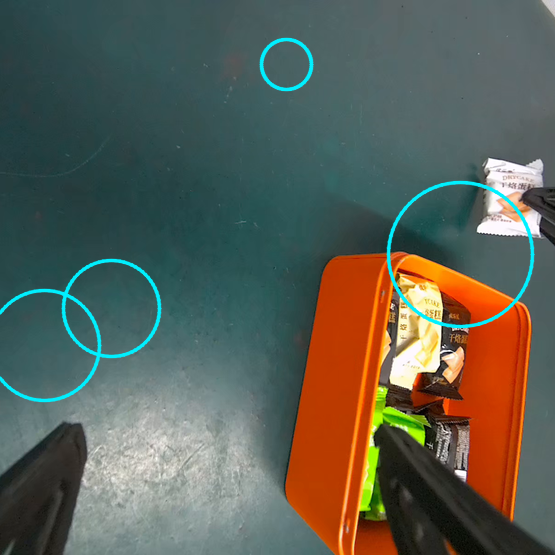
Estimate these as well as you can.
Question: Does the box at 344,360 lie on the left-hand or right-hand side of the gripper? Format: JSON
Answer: {"result": "right"}

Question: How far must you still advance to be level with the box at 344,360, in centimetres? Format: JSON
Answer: {"result_cm": 9.1}

